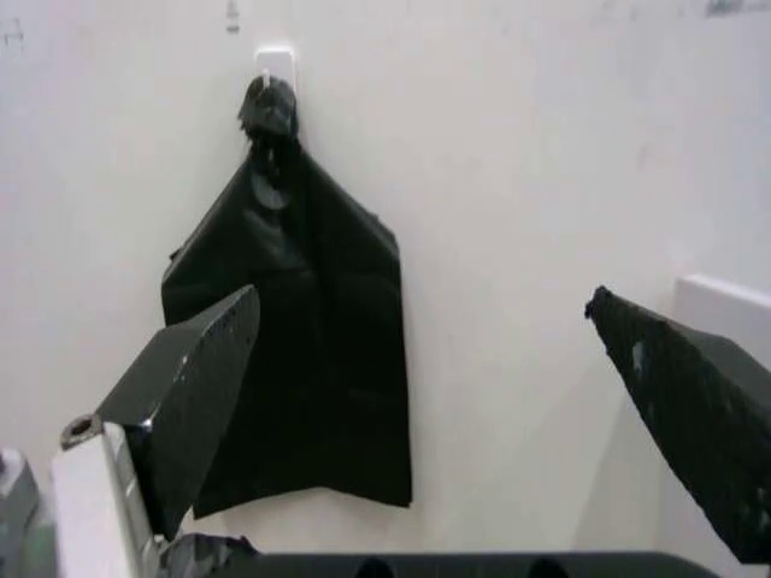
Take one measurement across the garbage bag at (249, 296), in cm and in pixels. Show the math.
Actual size ≈ 29.2 cm
Endpoints: (163, 302), (400, 287)
Apparent size = √((400 - 163)² + (302 - 287)²) = 237 px
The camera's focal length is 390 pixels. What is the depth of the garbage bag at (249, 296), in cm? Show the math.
Distance = focal length × actual size / apparent size = 390 × 29.2 / 237 = 48.1 cm
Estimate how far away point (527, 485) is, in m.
0.543
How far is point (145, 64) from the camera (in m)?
0.484
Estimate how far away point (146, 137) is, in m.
0.498
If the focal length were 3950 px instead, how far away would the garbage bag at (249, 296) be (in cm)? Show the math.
Distance = focal length × actual size / apparent size = 3950 × 29.2 / 237 = 486.7 cm
